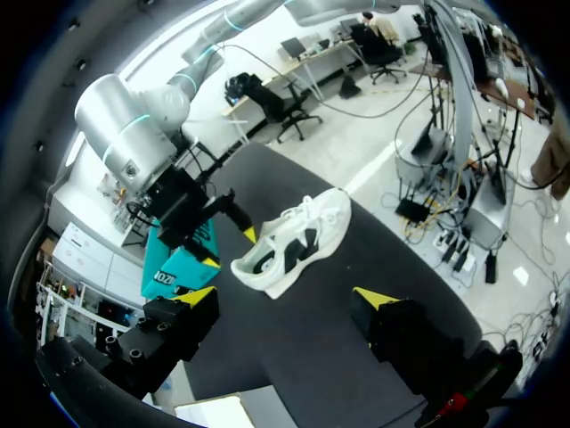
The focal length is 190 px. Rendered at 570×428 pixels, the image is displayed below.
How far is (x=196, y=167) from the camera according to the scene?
296.0 centimetres

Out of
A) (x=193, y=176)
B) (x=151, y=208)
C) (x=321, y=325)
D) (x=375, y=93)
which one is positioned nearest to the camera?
(x=151, y=208)

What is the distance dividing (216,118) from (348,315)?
324.6 cm

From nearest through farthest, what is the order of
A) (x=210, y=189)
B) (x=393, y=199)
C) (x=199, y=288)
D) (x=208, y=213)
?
(x=208, y=213) < (x=199, y=288) < (x=210, y=189) < (x=393, y=199)

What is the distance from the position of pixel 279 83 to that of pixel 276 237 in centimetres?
323.8

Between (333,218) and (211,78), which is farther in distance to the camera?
(211,78)

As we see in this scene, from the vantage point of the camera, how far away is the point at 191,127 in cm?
255.8

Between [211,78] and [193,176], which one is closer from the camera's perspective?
[211,78]

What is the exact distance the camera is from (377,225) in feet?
1.194

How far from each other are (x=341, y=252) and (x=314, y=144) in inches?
74.97

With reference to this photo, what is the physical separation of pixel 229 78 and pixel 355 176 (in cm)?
261.9

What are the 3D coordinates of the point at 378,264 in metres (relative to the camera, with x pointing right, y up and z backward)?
(0.176, -0.087, -0.321)

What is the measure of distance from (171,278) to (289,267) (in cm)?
37.4

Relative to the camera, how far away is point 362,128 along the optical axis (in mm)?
1753

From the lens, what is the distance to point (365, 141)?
1.627 m

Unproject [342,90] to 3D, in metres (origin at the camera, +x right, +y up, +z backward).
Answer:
(0.832, 1.882, -2.208)

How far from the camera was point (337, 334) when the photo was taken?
288mm

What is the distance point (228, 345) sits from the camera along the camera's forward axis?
0.383 meters

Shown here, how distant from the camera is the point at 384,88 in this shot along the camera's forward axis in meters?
1.975

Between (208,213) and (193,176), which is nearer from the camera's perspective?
(208,213)

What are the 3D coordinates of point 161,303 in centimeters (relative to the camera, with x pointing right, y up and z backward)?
(-5.5, -3.8, -6.4)

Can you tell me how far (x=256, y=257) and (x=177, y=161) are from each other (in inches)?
103.97

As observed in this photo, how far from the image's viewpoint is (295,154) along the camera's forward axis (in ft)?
6.906
